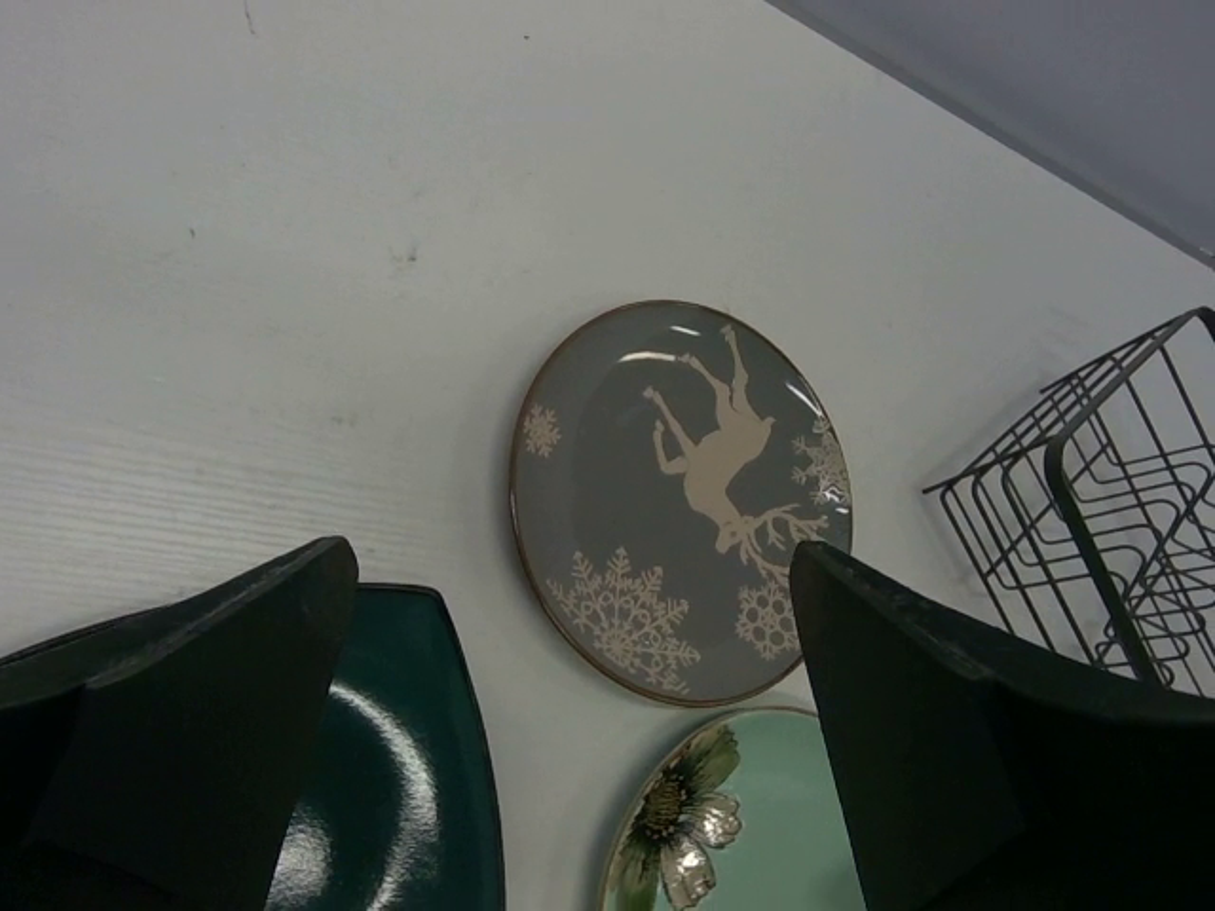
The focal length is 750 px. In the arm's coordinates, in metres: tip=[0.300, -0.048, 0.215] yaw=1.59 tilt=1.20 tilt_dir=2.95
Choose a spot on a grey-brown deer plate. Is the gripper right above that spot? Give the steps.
Grey-brown deer plate: at (676, 456)
Going straight down, the gripper lands at: (382, 607)
Offset right in the picture ≈ 0.154 m
Offset up in the picture ≈ 0.088 m
Picture right, in the arm's axes = (cos(yaw), sin(yaw)) = (cos(1.59), sin(1.59)) = (-0.019, 1.000)
Picture up, in the arm's axes = (-sin(yaw), cos(yaw)) = (-1.000, -0.019)
Move = offset right × picture right + offset up × picture up = 0.154 × (-0.019, 1.000) + 0.088 × (-1.000, -0.019) = (-0.091, 0.152) m
New position = tip + move = (0.300, -0.048) + (-0.091, 0.152) = (0.209, 0.104) m
Distance to move = √((-0.091)² + 0.152²) = 0.177 m
Lined up (within 0.02 m)? 0.177 ≥ 0.02, so no
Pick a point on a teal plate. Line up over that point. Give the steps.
Teal plate: at (393, 830)
Going straight down, the gripper lands at: (382, 607)
Offset right in the picture ≈ 0.012 m
Offset up in the picture ≈ -0.085 m
Picture right, in the arm's axes = (cos(yaw), sin(yaw)) = (cos(1.59), sin(1.59)) = (-0.019, 1.000)
Picture up, in the arm's axes = (-sin(yaw), cos(yaw)) = (-1.000, -0.019)
Move = offset right × picture right + offset up × picture up = 0.012 × (-0.019, 1.000) + (-0.085) × (-1.000, -0.019) = (0.085, 0.014) m
New position = tip + move = (0.300, -0.048) + (0.085, 0.014) = (0.385, -0.034) m
Distance to move = √(0.085² + 0.014²) = 0.086 m
Lined up already (within 0.02 m)? 0.086 ≥ 0.02, so no
